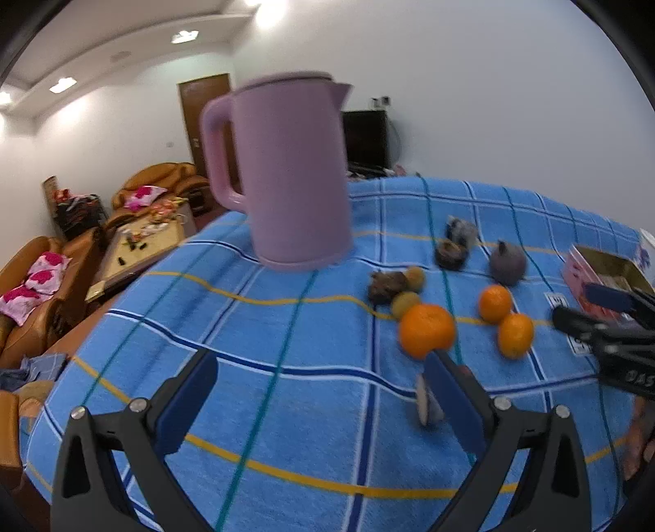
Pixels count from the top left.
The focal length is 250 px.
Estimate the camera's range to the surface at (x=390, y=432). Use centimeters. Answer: 13.6
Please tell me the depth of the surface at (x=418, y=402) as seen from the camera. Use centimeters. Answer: 13.9
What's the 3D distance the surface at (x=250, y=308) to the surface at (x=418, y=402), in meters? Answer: 0.185
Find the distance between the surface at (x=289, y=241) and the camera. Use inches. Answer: 11.2
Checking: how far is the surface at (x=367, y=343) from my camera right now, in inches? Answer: 7.8
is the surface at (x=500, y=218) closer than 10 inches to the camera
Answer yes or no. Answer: no
